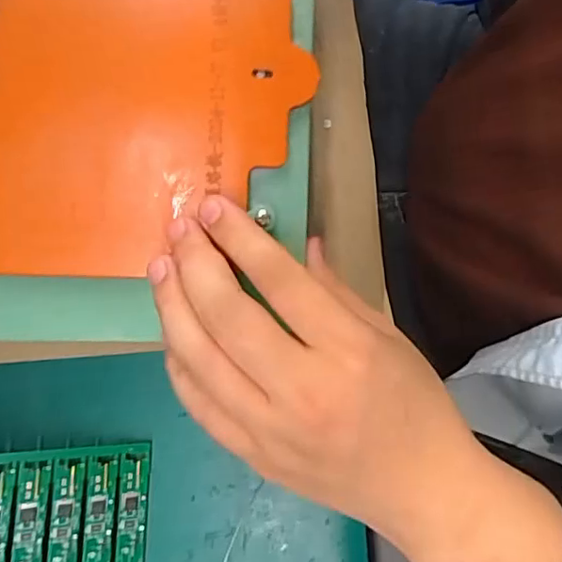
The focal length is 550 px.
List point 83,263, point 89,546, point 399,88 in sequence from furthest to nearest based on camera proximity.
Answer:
point 399,88
point 89,546
point 83,263

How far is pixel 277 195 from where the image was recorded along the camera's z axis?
270mm

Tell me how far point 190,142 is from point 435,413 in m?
0.163

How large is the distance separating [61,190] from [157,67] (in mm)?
72

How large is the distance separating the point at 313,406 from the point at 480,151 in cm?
19.9

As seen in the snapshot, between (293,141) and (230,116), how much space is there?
3.4cm

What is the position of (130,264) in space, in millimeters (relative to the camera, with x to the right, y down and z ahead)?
(-68, -10, 259)

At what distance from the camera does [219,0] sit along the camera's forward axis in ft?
0.822

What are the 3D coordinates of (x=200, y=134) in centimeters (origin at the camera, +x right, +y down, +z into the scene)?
(-3.7, -7.1, 25.5)

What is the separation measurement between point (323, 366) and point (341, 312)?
23mm

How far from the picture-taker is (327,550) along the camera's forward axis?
1.079ft

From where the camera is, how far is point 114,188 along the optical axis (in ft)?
0.839

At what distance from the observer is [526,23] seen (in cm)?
30.3

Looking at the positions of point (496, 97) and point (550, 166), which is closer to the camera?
point (550, 166)

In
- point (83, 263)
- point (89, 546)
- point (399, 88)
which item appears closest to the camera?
point (83, 263)

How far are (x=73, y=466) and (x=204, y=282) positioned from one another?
0.511 feet

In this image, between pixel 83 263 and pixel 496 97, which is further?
pixel 496 97

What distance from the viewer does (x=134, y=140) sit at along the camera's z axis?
0.253 m

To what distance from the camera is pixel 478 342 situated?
1.227ft

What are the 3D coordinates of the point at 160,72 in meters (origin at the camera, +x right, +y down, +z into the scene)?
(-0.056, -0.099, 0.251)

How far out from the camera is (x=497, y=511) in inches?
9.93

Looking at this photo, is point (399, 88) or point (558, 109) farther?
point (399, 88)

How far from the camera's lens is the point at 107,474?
1.071ft
